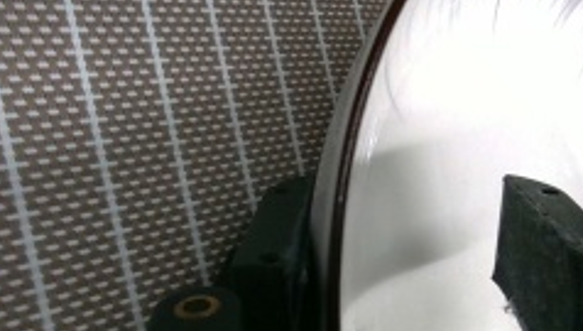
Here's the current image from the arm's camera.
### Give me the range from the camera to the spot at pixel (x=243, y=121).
Roughly 0.108 m

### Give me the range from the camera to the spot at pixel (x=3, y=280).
Roughly 0.084 m

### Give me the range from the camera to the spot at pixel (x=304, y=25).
Roughly 0.119 m

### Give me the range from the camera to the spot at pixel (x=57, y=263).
Roughly 0.088 m

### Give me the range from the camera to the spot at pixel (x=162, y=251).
Roughly 0.096 m

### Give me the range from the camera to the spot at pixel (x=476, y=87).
Roughly 0.122 m

